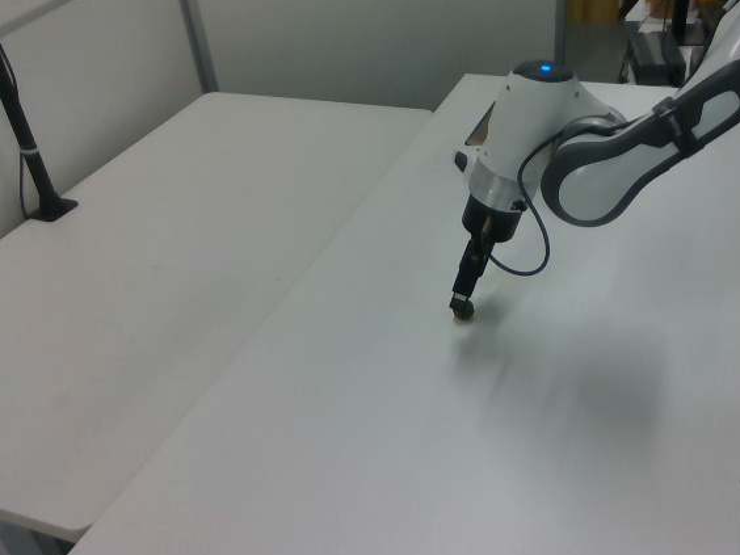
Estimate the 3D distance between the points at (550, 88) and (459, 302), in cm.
31.9
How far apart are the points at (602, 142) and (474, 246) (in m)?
0.245
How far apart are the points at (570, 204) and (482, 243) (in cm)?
18.7
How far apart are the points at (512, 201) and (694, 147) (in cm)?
23.7
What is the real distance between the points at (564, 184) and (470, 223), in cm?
19.4
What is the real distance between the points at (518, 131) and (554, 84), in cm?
6.8
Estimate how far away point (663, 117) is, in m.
0.838
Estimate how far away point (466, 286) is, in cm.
107.3
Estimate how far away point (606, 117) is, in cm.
94.5
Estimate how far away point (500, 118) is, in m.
0.952
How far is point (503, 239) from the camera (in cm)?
105.1
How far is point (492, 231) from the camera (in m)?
1.039
